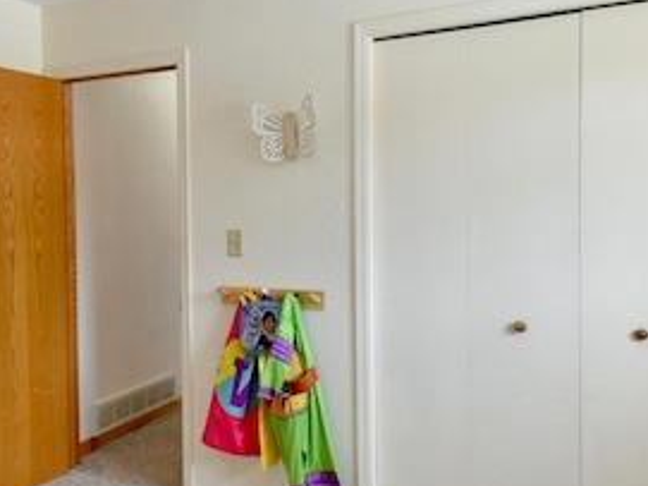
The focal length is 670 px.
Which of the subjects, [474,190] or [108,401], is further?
[108,401]

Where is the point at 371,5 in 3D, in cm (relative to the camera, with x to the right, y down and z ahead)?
(16, -87, 246)

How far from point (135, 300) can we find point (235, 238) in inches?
54.0

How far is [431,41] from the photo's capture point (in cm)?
240

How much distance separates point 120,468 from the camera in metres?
3.22

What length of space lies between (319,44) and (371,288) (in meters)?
0.94

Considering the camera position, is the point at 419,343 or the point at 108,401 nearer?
the point at 419,343

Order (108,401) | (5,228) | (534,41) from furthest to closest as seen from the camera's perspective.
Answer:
(108,401), (5,228), (534,41)

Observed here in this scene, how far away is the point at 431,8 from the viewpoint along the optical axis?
7.78 feet

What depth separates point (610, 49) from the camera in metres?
2.18

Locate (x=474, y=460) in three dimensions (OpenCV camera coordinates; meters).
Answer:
(0.51, 0.75, 2.43)

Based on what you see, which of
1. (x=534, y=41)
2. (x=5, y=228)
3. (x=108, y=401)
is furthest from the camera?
(x=108, y=401)

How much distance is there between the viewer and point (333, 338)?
258cm

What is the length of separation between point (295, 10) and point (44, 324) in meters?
1.79

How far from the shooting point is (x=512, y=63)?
7.54ft

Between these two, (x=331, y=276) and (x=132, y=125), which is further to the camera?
(x=132, y=125)

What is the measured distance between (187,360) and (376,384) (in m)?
0.85

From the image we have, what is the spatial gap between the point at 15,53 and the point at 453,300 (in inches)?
88.5

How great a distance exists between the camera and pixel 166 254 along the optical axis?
162 inches

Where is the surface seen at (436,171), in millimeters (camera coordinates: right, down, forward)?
(378, -255, 2406)

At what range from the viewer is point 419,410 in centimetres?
250

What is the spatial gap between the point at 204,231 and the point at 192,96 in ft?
1.87

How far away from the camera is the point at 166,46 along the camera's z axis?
9.21 ft
